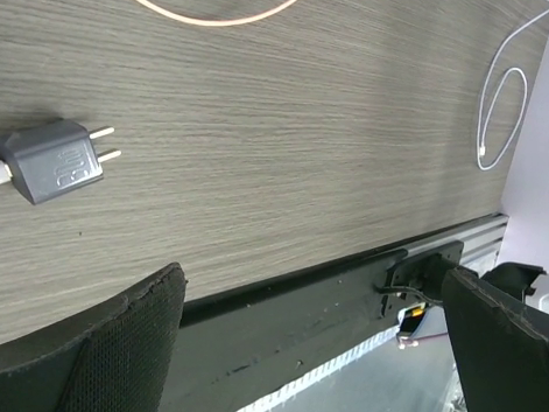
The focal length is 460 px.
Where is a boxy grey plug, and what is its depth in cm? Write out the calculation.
Pixel: (50, 159)
Opposite edges: (26, 130), (44, 201)
Apparent span = sqrt((44 - 26)**2 + (201 - 130)**2) = 73 px
Actual span ~ 3.3 cm
Distance = focal length * actual span / apparent span = 460 * 3.3 / 73 = 20.8 cm
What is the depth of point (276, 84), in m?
0.325
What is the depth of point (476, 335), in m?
0.111
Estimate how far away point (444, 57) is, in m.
0.492
